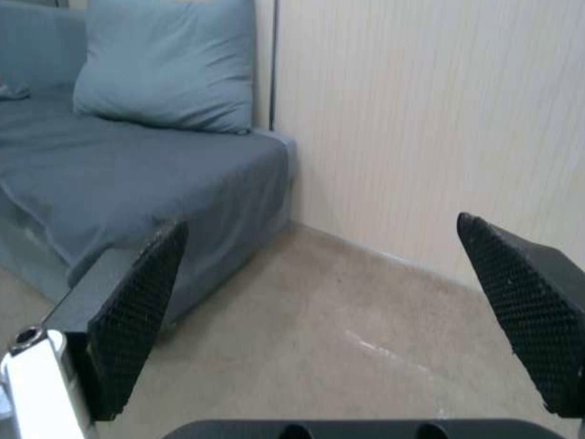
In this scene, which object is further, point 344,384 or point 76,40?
point 76,40

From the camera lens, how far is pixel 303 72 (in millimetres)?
1204

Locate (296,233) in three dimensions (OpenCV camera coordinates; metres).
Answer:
(0.018, 0.045, 1.319)

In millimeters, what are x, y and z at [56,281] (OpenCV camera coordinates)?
(-616, 122, 816)

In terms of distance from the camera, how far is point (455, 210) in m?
1.059

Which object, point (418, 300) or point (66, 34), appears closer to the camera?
point (418, 300)

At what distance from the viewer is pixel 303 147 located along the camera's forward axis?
50.78 inches

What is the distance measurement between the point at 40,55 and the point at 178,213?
4.559 feet

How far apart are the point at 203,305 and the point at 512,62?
1.053 m

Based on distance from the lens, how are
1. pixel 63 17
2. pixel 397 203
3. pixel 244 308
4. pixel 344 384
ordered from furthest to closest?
pixel 63 17
pixel 397 203
pixel 244 308
pixel 344 384

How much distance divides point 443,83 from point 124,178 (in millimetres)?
958

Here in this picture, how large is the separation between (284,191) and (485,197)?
0.703m

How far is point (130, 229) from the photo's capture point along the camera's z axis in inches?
24.70

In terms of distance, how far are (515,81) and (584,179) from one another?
0.941 feet

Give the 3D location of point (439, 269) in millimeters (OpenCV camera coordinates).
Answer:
(551, 141, 1145)

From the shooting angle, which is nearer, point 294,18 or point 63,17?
point 294,18

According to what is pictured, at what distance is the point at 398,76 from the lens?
1.041 metres

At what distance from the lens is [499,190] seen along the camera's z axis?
98.0cm

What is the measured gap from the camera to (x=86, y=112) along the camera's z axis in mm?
1188

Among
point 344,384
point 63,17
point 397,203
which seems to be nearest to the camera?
point 344,384

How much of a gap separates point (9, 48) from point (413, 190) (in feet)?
5.997

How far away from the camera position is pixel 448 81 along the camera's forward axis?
97.2 cm

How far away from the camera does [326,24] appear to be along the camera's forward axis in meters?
1.113
